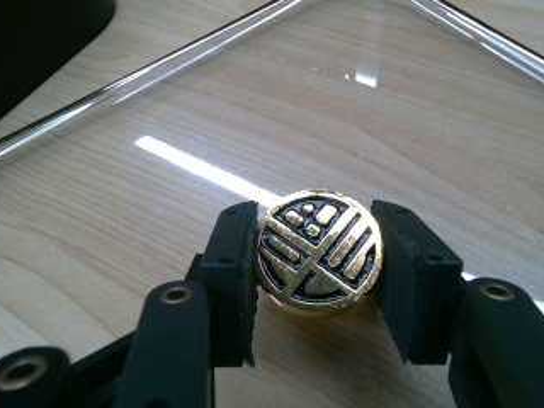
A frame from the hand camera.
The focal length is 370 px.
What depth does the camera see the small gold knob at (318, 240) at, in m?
Roughly 0.082 m from the viewpoint.
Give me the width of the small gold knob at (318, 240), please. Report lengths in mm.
Around 27 mm across.
